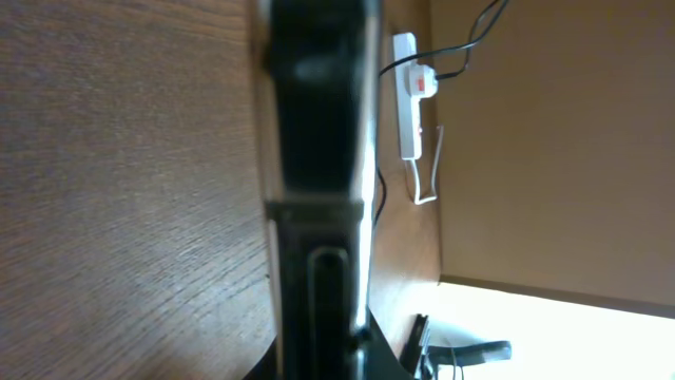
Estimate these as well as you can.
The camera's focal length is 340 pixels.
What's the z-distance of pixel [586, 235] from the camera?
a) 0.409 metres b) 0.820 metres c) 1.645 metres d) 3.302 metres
b)
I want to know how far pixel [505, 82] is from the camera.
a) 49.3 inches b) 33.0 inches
b)
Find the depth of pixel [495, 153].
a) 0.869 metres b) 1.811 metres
a)
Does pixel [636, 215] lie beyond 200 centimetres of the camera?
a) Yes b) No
b)
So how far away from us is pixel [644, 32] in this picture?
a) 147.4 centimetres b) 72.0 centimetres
b)
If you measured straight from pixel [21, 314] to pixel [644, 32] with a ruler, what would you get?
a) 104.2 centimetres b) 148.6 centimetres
a)
